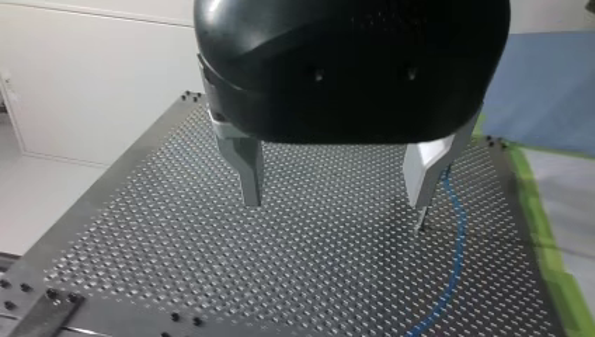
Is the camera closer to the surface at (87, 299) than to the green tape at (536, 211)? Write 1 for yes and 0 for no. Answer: 1
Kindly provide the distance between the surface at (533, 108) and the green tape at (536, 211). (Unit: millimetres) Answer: 516 millimetres
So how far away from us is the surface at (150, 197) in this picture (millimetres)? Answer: 756 millimetres
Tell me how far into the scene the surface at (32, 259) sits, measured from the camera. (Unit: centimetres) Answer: 61.8 centimetres
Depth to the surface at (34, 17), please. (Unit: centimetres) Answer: 158.1 centimetres
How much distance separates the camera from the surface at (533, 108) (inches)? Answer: 48.0 inches
